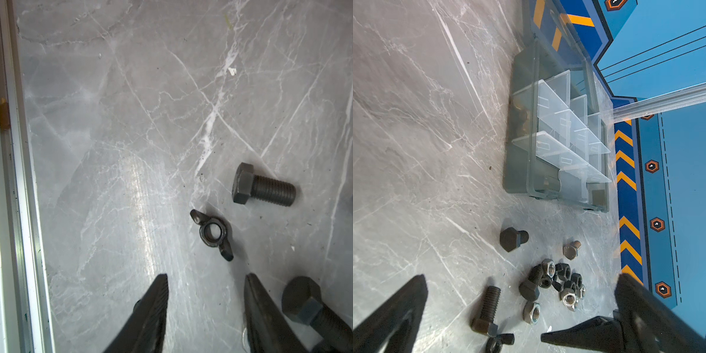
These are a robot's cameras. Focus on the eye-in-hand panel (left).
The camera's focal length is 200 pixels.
Question: Which of these is nearer to the robot's fingertips: the black winged nut at (214, 234) or the aluminium rail at (0, 183)?
Answer: The black winged nut.

